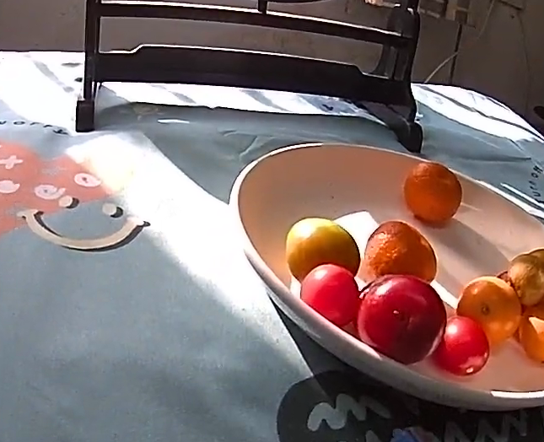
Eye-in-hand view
How far does the spot at pixel x=0, y=58 lie from the point of view of this shot? Write numbers in words.
=> sixty centimetres
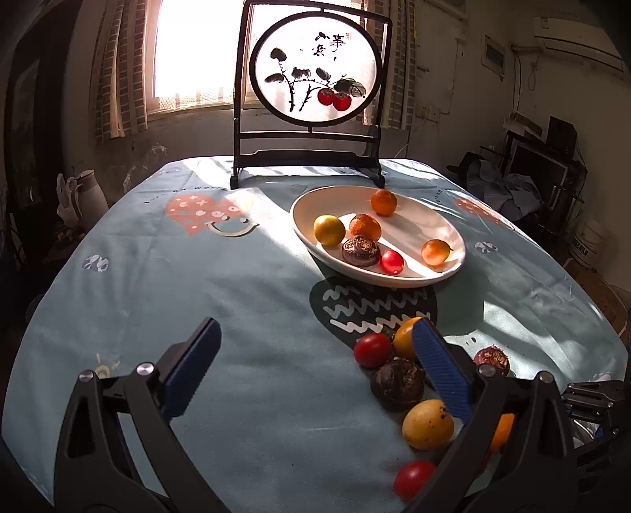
How far does the spot at pixel x=329, y=330 lie from the point of view of this shot? Write numbers in words.
=> twenty-two centimetres
